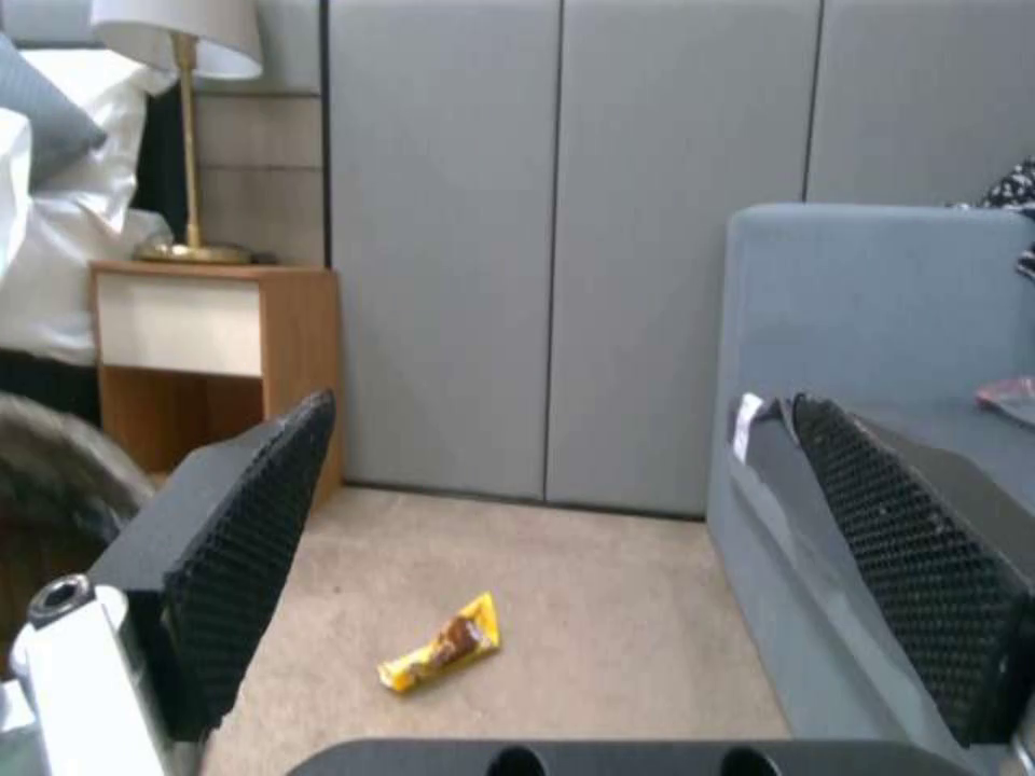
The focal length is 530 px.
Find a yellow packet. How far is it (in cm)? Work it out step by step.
Position in the image: (441, 645)
Edges: (391, 691), (499, 615)
Size in the image = √((499 − 391)² + (691 − 615)²) = 132 px
True size ≈ 19.5 cm
Distance from the camera = focal length × true size ÷ size in the image = 530 × 19.5 ÷ 132 = 78.3 cm
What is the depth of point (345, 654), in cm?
83.2
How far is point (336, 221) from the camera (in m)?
1.33
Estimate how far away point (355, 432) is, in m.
1.43
